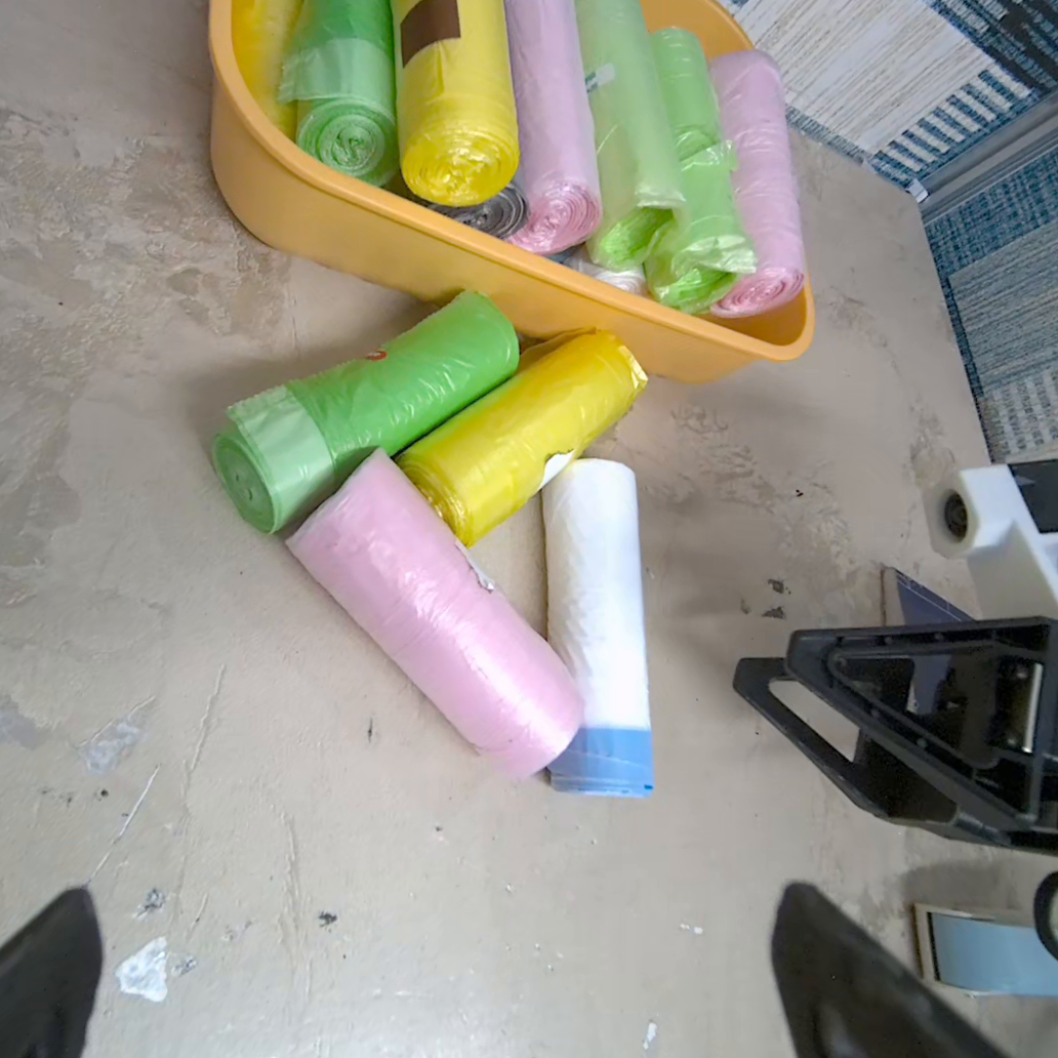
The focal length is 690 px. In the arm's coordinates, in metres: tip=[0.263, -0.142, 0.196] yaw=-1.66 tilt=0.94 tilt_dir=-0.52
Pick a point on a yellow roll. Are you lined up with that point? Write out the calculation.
Yellow roll: at (490, 457)
Going straight down, the gripper lands at: (192, 842)
Offset right in the picture ≈ 0.098 m
Offset up in the picture ≈ 0.140 m
Picture right, in the arm's axes = (cos(yaw), sin(yaw)) = (cos(-1.66), sin(-1.66)) = (-0.089, -0.996)
Picture up, in the arm's axes = (-sin(yaw), cos(yaw)) = (0.996, -0.089)
Move = offset right × picture right + offset up × picture up = 0.098 × (-0.089, -0.996) + 0.140 × (0.996, -0.089) = (0.131, -0.110) m
Target = tip + move = (0.263, -0.142) + (0.131, -0.110) = (0.394, -0.252) m
Length of the move = √(0.131² + (-0.110)²) = 0.171 m
Lined up (within 0.02 m)? 0.171 ≥ 0.02, so no
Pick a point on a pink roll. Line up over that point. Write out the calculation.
Pink roll: at (388, 560)
Going straight down, the gripper lands at: (192, 842)
Offset right in the picture ≈ 0.051 m
Offset up in the picture ≈ 0.091 m
Picture right, in the arm's axes = (cos(yaw), sin(yaw)) = (cos(-1.66), sin(-1.66)) = (-0.089, -0.996)
Picture up, in the arm's axes = (-sin(yaw), cos(yaw)) = (0.996, -0.089)
Move = offset right × picture right + offset up × picture up = 0.051 × (-0.089, -0.996) + 0.091 × (0.996, -0.089) = (0.086, -0.059) m
Target = tip + move = (0.263, -0.142) + (0.086, -0.059) = (0.349, -0.201) m
Length of the move = √(0.086² + (-0.059)²) = 0.104 m
Lined up before the move (within 0.02 m)? 0.104 ≥ 0.02, so no
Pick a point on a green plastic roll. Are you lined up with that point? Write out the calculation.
Green plastic roll: at (299, 436)
Going straight down, the gripper lands at: (192, 842)
Offset right in the picture ≈ 0.016 m
Offset up in the picture ≈ 0.133 m
Picture right, in the arm's axes = (cos(yaw), sin(yaw)) = (cos(-1.66), sin(-1.66)) = (-0.089, -0.996)
Picture up, in the arm's axes = (-sin(yaw), cos(yaw)) = (0.996, -0.089)
Move = offset right × picture right + offset up × picture up = 0.016 × (-0.089, -0.996) + 0.133 × (0.996, -0.089) = (0.131, -0.028) m
Target = tip + move = (0.263, -0.142) + (0.131, -0.028) = (0.394, -0.170) m
Length of the move = √(0.131² + (-0.028)²) = 0.134 m
Lined up (within 0.02 m)? 0.134 ≥ 0.02, so no
